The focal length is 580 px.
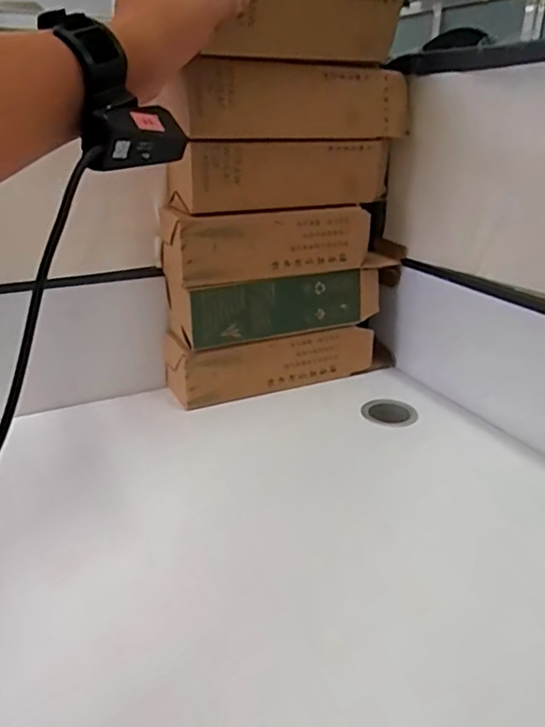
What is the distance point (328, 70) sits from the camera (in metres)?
0.549

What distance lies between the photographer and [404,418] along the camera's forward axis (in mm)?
614

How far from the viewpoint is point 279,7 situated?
0.482 m

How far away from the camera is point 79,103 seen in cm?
34.6

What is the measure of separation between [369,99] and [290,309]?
0.224 meters

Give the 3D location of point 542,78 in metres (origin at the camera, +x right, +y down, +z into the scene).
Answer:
(0.224, -0.236, 0.483)

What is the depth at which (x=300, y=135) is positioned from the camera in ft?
1.842

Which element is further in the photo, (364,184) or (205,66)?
(364,184)

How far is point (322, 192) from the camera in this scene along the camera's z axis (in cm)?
60.2

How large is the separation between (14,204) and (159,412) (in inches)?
9.62

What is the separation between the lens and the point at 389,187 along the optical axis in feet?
2.253

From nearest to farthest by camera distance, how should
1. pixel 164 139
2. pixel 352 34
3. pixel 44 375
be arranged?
pixel 164 139, pixel 352 34, pixel 44 375

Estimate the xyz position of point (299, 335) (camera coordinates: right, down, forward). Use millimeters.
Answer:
(30, -31, 643)

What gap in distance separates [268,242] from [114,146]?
26.6cm

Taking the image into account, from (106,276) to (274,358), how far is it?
196 millimetres

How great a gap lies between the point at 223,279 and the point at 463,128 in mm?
275

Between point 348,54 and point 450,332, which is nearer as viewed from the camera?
point 348,54

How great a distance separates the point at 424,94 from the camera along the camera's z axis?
606 millimetres

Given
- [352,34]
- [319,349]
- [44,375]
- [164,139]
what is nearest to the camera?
[164,139]

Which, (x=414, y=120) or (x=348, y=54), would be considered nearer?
(x=348, y=54)

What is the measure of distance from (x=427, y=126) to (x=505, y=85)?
111mm

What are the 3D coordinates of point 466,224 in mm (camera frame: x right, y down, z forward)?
(200, -143, 602)

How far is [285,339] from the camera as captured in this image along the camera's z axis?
638 millimetres
